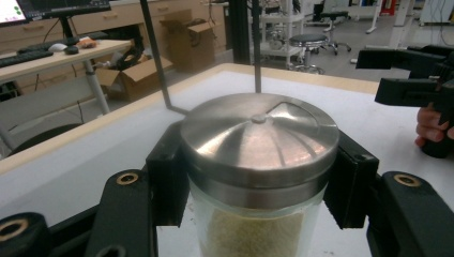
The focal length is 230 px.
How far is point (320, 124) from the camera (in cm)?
8.0
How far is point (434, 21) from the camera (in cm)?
391.5
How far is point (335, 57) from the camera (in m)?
2.78
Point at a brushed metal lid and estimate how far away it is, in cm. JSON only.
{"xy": [260, 137], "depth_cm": 7.2}
